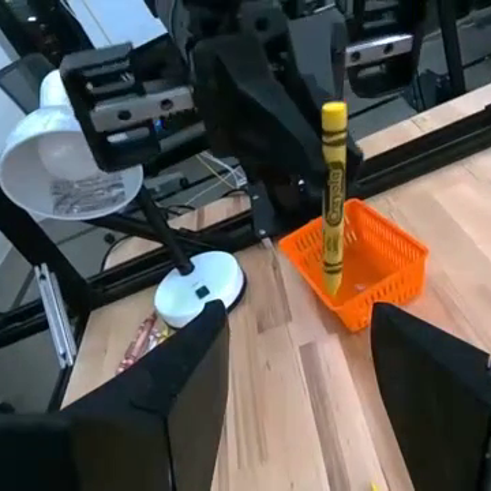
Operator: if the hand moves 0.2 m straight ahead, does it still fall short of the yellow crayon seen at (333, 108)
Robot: No
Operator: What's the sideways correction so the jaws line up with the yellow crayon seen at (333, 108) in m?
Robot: 0.013 m to the right
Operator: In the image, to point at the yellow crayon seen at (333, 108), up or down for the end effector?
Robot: Up
